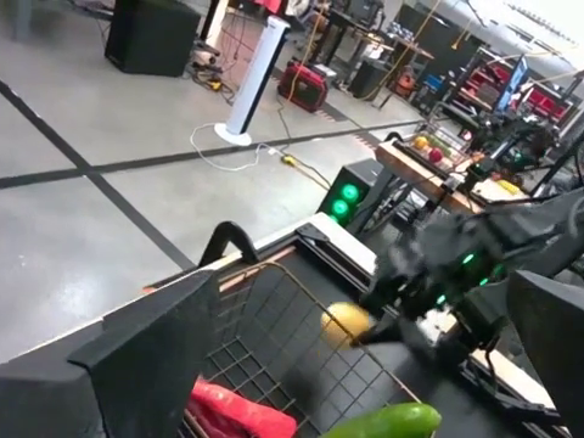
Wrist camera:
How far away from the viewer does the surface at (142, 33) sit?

302 cm

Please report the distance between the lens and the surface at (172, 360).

8 cm

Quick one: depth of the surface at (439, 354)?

70 cm

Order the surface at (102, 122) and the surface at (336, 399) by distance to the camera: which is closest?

the surface at (336, 399)

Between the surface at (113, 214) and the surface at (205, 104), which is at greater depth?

the surface at (205, 104)

